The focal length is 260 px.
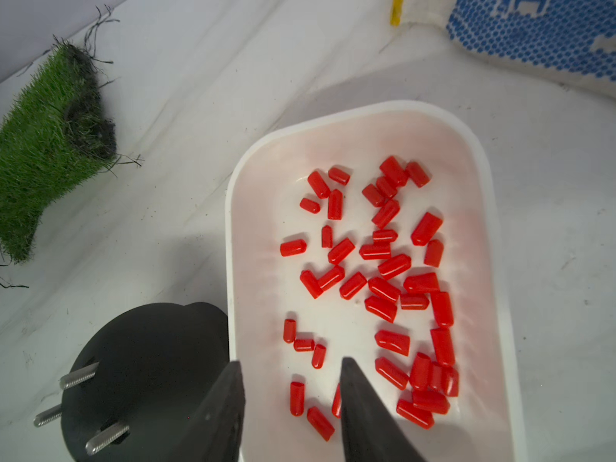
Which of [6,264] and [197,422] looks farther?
[6,264]

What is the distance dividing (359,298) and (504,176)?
13.3cm

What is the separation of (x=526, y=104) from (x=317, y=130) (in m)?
0.148

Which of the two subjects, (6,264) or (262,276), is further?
(6,264)

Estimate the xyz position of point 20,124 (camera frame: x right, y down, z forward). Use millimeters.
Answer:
(-429, -148, 350)

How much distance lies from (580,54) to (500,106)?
4.8 centimetres

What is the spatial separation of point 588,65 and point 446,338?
0.622 ft

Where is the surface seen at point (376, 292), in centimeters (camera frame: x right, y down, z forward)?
(5.2, 4.4, 20.7)

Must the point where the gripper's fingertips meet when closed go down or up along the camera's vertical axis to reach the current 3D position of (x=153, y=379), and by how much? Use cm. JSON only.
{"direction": "down", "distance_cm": 4.4}

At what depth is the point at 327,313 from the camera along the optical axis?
227mm

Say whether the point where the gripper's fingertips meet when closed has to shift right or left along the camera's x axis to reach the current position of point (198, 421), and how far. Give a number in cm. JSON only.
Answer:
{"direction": "left", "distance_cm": 2.1}

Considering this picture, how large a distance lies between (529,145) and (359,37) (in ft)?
0.509

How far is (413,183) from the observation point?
208mm

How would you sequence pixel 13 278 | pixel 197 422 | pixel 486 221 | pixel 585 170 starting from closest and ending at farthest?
pixel 197 422, pixel 486 221, pixel 585 170, pixel 13 278

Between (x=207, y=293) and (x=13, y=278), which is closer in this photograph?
(x=207, y=293)

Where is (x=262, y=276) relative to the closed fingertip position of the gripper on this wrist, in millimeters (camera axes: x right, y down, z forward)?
(-33, -13, 125)

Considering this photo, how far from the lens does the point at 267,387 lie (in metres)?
0.212

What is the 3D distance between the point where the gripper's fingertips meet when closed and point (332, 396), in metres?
0.153

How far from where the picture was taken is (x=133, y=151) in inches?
12.40

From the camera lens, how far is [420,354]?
20.1 cm

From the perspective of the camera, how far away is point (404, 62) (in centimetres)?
21.8

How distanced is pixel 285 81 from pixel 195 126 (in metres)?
0.114

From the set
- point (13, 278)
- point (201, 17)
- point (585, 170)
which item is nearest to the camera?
point (585, 170)

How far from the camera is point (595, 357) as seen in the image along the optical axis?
0.577ft

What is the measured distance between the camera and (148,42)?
31.4cm

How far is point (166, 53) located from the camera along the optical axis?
30.3 cm

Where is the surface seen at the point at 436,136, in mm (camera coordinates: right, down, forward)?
(77, -54, 164)
